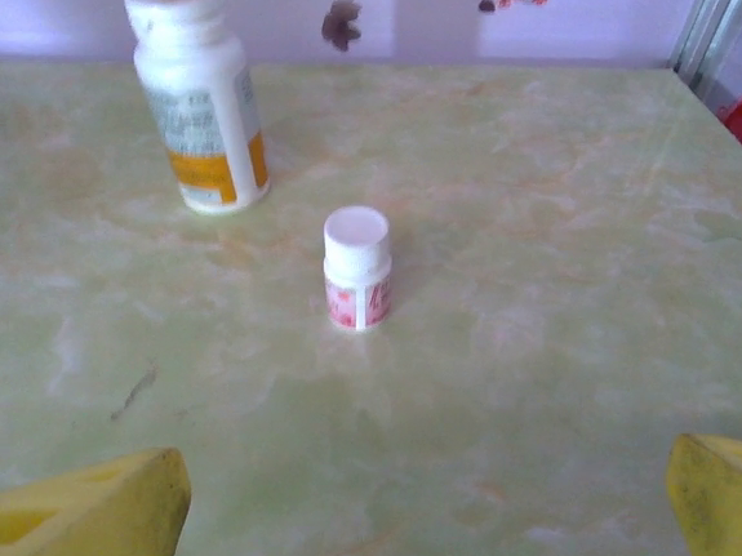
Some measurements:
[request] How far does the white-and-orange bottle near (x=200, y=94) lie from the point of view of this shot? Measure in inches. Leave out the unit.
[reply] 9.0
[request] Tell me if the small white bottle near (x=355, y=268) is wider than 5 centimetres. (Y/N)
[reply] N
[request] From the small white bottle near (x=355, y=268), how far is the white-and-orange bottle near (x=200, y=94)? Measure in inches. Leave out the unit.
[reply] 4.4
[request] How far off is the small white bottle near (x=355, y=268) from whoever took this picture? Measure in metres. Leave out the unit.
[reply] 0.203
